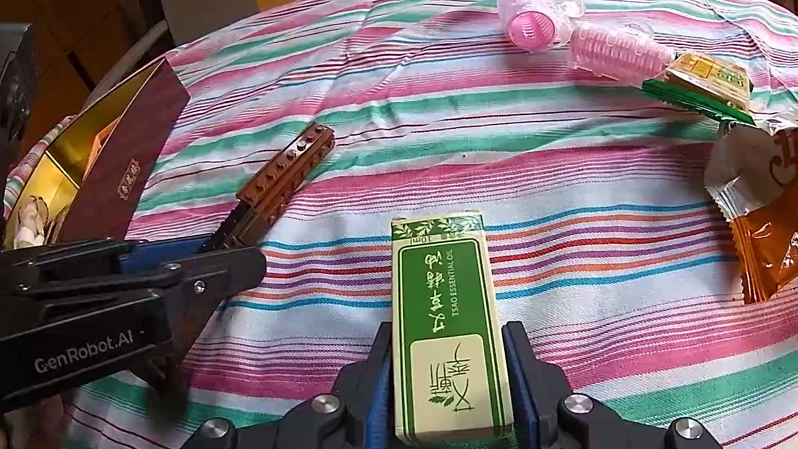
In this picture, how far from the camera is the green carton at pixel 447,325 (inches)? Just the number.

4.0

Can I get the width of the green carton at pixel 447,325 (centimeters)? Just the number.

2.9

